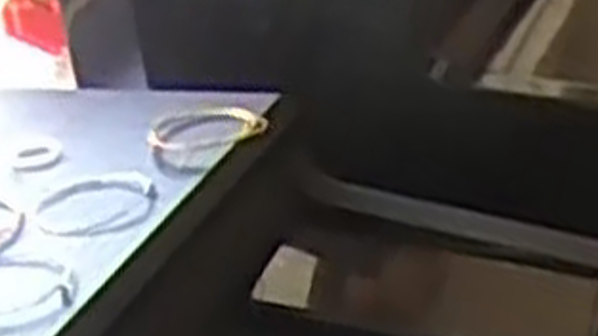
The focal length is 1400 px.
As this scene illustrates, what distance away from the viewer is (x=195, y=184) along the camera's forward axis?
66.3cm

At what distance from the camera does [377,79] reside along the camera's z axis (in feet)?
2.78

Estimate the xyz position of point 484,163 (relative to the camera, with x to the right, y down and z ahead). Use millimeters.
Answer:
(112, -3, 840)

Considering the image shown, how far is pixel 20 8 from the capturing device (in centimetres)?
103.9

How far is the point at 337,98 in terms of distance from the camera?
85.8 cm

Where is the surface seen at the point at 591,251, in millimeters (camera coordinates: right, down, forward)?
(147, 42, 692)

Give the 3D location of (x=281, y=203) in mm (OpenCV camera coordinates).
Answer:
(-9, 18, 711)

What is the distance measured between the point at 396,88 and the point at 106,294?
1.013ft

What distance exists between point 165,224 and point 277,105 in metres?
0.12

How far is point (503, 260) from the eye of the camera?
2.263ft

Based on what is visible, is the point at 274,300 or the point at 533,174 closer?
the point at 274,300

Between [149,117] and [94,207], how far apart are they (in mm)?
101

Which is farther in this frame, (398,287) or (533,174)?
(533,174)

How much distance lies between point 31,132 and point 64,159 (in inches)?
2.20

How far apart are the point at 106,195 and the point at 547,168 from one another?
0.975 feet

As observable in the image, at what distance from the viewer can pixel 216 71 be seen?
36.02 inches

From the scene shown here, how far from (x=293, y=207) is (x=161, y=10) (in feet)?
0.95

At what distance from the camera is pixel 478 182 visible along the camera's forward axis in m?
0.85

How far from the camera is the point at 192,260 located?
644mm

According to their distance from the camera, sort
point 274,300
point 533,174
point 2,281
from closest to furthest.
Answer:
point 2,281 < point 274,300 < point 533,174

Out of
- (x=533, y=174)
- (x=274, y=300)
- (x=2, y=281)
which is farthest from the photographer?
(x=533, y=174)

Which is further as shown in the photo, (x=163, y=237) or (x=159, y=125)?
(x=159, y=125)

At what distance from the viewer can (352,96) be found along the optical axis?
2.807 ft
